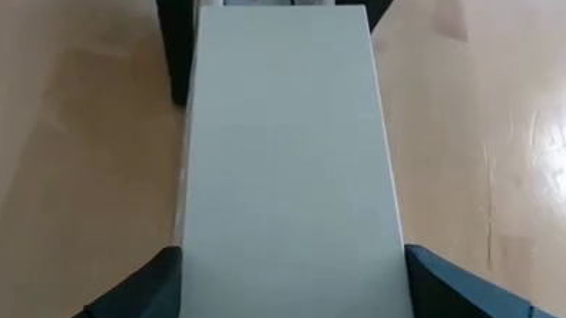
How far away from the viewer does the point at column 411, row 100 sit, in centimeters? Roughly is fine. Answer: ~23 cm.
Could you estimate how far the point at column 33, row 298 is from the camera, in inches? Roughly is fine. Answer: ~5 in.
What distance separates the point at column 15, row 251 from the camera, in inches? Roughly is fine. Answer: ~6 in.
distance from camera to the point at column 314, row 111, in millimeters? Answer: ~126 mm.
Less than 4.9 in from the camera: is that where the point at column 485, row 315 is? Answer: Yes.
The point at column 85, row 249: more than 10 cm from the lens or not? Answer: Yes.
